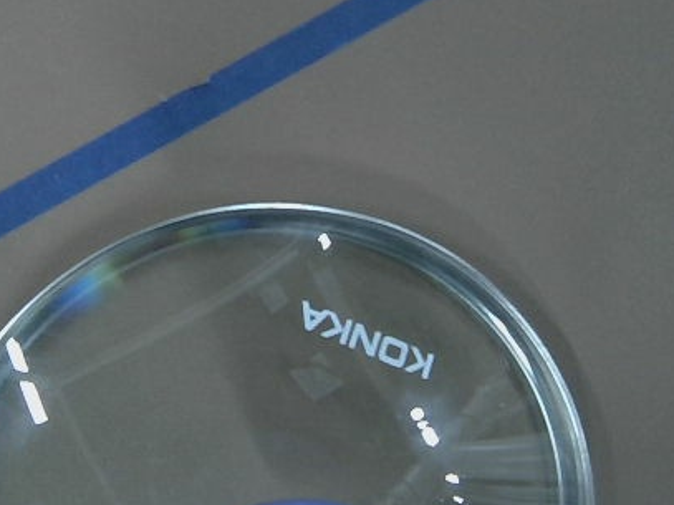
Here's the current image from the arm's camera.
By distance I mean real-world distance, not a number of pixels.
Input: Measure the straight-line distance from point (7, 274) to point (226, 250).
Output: 58 mm
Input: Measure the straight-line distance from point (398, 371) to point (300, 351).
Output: 28 mm
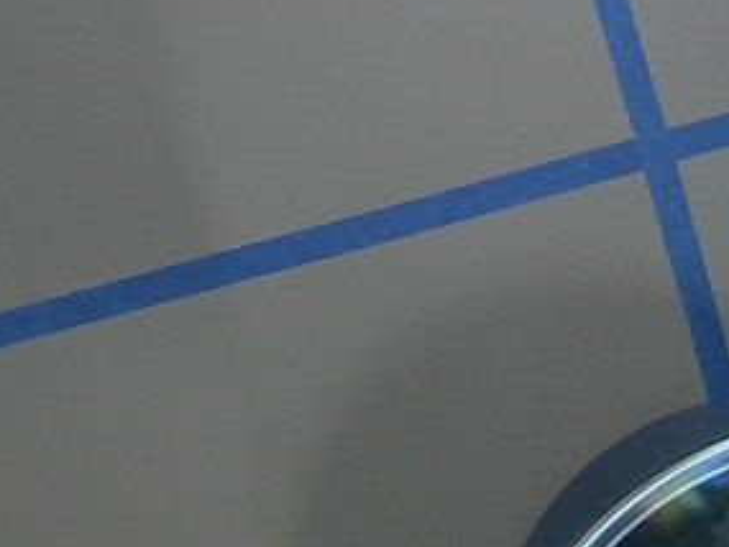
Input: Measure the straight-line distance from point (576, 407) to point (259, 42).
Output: 145 mm
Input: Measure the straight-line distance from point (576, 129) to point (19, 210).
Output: 167 mm
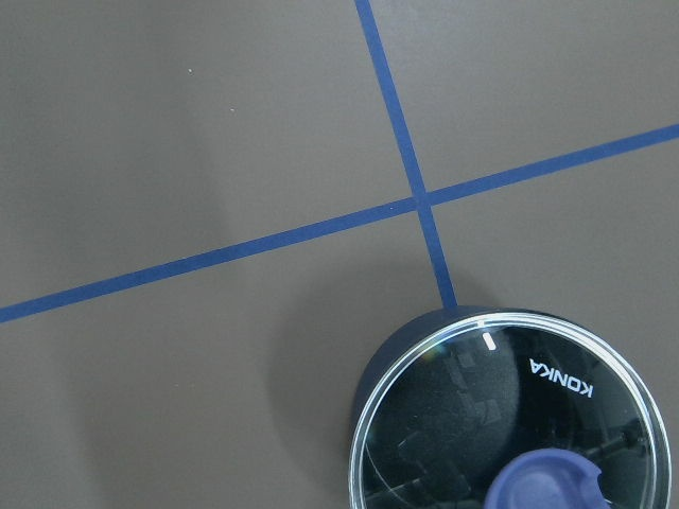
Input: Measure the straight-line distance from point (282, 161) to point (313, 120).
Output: 37 mm
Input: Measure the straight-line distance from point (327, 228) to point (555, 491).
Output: 208 mm
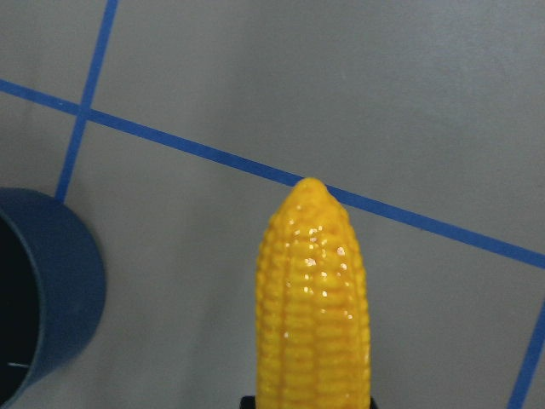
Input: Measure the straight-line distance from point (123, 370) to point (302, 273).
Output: 274 mm
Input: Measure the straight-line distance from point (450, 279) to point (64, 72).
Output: 361 mm
